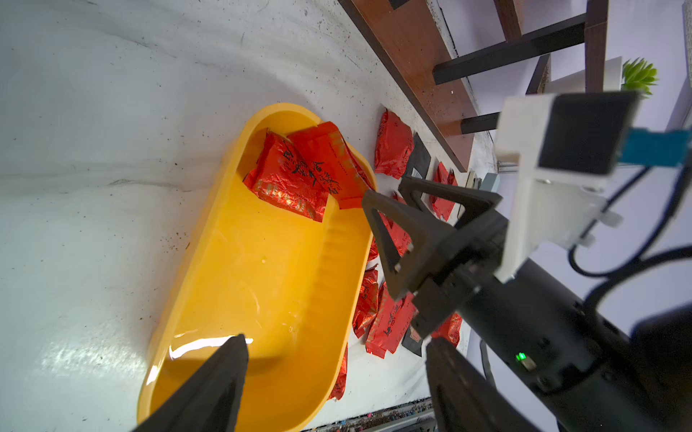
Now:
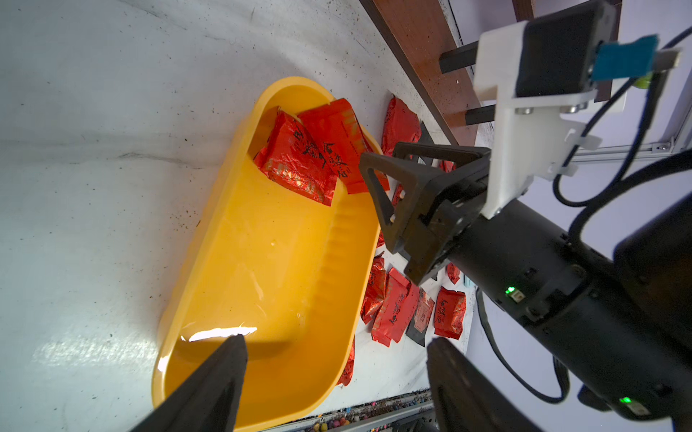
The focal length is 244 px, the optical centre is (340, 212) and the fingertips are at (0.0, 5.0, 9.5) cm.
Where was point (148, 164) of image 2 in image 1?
[138, 190]
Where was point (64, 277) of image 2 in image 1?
[55, 303]
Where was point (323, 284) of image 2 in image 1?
[315, 299]
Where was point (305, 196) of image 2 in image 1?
[295, 213]
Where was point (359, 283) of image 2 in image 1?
[349, 299]
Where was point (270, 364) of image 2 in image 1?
[261, 380]
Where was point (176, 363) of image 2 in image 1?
[164, 382]
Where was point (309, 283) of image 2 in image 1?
[301, 297]
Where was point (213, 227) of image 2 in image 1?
[201, 247]
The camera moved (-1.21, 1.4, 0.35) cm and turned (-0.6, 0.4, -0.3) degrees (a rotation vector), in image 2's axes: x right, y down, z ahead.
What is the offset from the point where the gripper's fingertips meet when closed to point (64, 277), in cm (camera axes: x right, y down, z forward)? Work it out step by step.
Same point in image 1: (55, 303)
Lens distortion: small
With the camera's turn undone = (55, 303) rotated by (0.6, -0.4, 0.3) degrees = (52, 299)
Disparity in y = 299 - 277 = 22 px
Pixels from centre = 299 - 212 = 87 px
Depth = (focal length · move down - pixels from centre · move ahead) / disparity = (244 · 1.4 - 87 · 0.35) / 22 = (341.6 - 30.45) / 22 = 311.15 / 22 = 14.1 cm
Right of the camera ≈ -16.1 cm
Down from the camera ≈ 3.5 cm
From the fingertips = (right, down, depth) - fingertips = (-16.1, 3.5, 14.1) - (0.0, 5.0, 9.5) = (-16.1, -1.5, 4.6) cm
Would the fingertips close on that exact spot? no
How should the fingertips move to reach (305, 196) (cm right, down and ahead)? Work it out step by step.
Same point in image 1: (295, 213)
Lens distortion: small, but non-square pixels can throw off triangulation
Depth ≈ 26.7 cm
Right of the camera = (x - centre x) · depth / focal length = (305 - 340) · 26.7 / 244 = -3.8 cm
Down from the camera = (y - centre y) · depth / focal length = (196 - 212) · 26.7 / 244 = -1.8 cm
From the fingertips = (right, down, depth) - fingertips = (-3.8, -1.8, 26.7) - (0.0, 5.0, 9.5) = (-3.8, -6.8, 17.2) cm
Would the fingertips close on that exact spot? no
